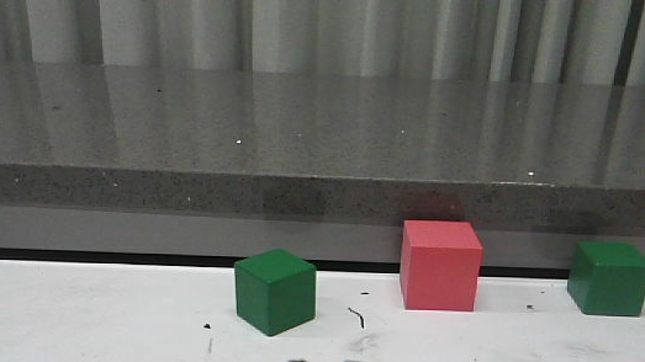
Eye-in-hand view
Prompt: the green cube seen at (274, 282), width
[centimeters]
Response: Close to 6.4 cm.

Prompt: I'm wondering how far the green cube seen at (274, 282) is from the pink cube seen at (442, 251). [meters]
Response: About 0.142 m apart.

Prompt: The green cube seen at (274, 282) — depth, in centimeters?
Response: 46.0 cm.

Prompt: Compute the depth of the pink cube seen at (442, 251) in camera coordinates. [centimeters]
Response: The camera is 49.8 cm from the pink cube seen at (442, 251).

